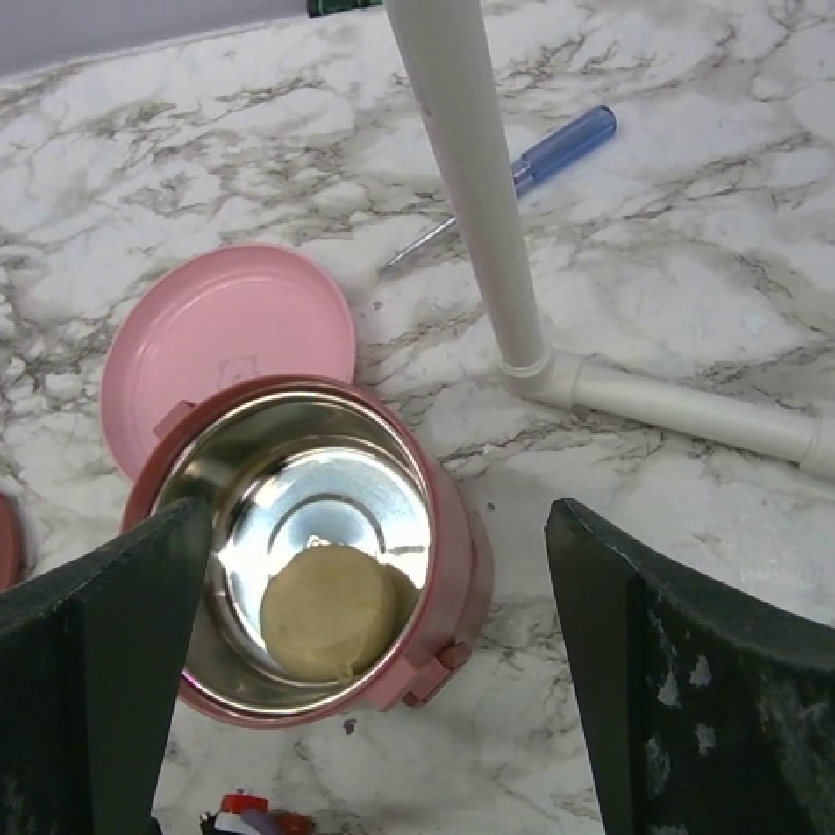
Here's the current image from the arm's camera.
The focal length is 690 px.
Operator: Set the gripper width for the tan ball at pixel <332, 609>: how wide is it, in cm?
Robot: about 5.7 centimetres
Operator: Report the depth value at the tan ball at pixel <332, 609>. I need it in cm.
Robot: about 28.8 centimetres
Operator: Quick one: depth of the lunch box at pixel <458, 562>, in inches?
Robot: about 11.5 inches
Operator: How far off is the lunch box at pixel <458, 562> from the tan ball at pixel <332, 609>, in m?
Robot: about 0.057 metres
